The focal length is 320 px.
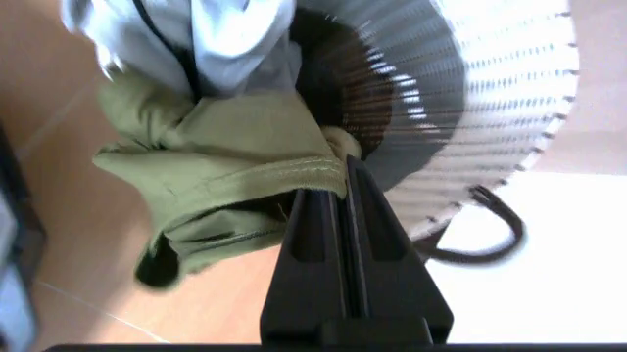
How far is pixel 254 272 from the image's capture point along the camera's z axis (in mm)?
713

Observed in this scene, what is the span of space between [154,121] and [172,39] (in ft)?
0.227

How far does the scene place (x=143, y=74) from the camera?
0.209 meters

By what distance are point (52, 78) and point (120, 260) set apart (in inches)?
13.27

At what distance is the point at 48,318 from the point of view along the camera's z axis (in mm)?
551

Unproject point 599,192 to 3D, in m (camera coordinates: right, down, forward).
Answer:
(0.574, 0.029, 0.633)

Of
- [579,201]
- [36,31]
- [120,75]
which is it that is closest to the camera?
[120,75]

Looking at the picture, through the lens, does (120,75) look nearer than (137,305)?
Yes

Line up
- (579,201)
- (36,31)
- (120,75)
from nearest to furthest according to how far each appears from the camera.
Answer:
1. (120,75)
2. (36,31)
3. (579,201)

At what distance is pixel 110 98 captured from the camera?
197 millimetres

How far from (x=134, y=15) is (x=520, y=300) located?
2.585 feet

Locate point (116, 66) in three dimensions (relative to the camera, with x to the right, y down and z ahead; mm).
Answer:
(-123, -70, 197)

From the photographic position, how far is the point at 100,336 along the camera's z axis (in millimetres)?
596

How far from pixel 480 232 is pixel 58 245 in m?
0.900

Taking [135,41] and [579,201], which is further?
[579,201]

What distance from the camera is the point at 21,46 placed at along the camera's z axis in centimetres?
49.7

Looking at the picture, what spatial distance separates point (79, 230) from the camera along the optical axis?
558 mm

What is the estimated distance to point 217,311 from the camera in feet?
2.260

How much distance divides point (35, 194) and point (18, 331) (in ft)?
0.901

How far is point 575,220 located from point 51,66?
101.0 cm

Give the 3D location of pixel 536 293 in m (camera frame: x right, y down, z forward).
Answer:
(0.447, 0.233, 0.632)

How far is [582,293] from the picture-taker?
0.572m

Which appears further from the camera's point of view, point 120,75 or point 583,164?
point 583,164
